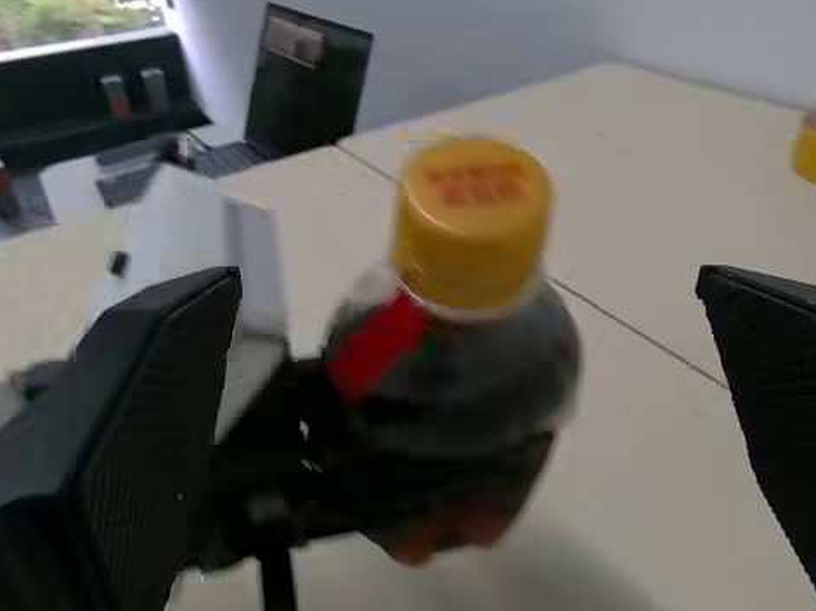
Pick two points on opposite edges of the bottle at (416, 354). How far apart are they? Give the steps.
Physical span ≈ 5.2 cm
Opposite edges: (328, 370), (574, 326)
Apparent span = √((574 - 328)² + (370 - 326)²) = 250 px
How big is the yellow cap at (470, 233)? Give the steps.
Physical span ≈ 2.8 cm
Opposite edges: (464, 306), (480, 139)
Apparent span = √((480 - 464)² + (306 - 139)²) = 168 px
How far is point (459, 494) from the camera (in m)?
0.16
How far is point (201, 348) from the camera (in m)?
0.09
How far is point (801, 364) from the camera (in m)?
0.08
